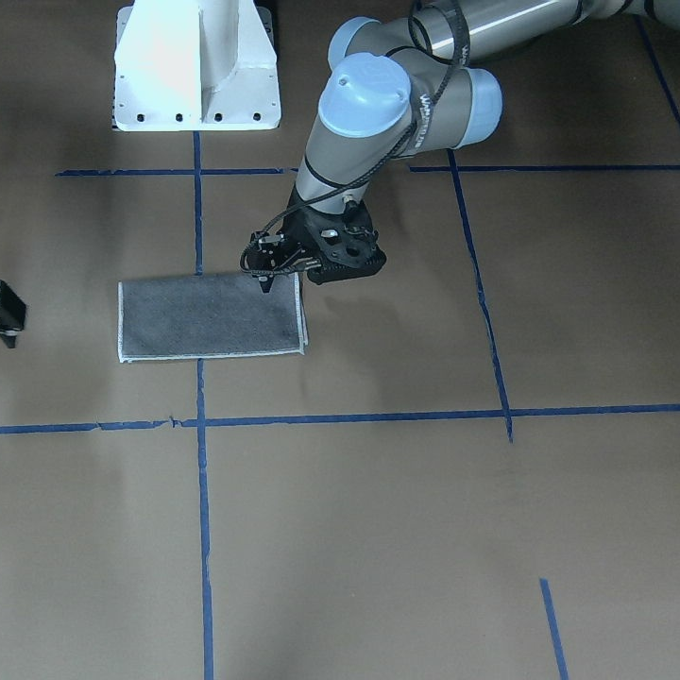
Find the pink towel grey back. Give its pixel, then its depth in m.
(234, 314), 0.890 m
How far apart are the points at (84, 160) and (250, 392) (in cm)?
45.3
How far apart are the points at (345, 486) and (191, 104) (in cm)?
61.7
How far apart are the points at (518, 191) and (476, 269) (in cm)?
17.0
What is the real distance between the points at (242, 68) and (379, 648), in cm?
87.2
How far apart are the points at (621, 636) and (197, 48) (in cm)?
94.0
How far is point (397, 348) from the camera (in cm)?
88.8
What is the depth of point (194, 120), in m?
1.01
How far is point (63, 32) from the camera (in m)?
1.10
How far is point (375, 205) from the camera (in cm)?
98.5
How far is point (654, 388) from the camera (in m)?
0.88
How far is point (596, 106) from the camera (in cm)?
108.2
